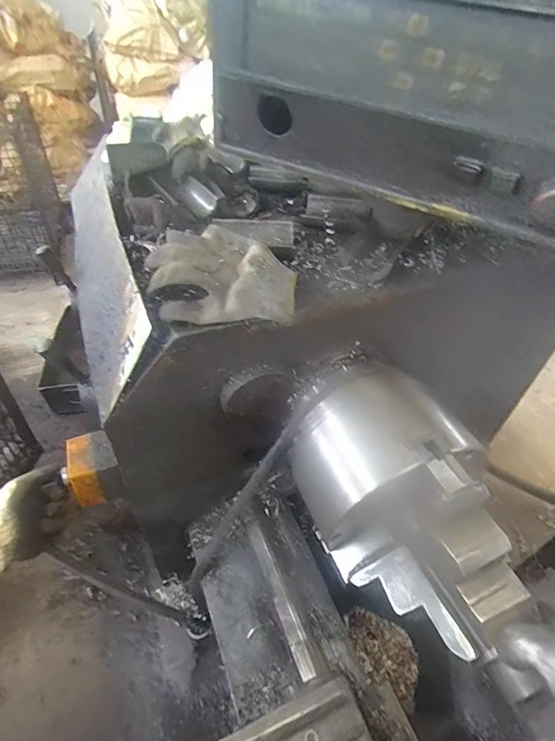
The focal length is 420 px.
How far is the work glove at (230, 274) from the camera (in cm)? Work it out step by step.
Edge pixels: (150, 276), (296, 276)
Real size ≈ 16.3 cm
Apparent size = 296 - 150 = 146 px
Distance = focal length · real size / apparent size = 420 · 16.3 / 146 = 46.9 cm
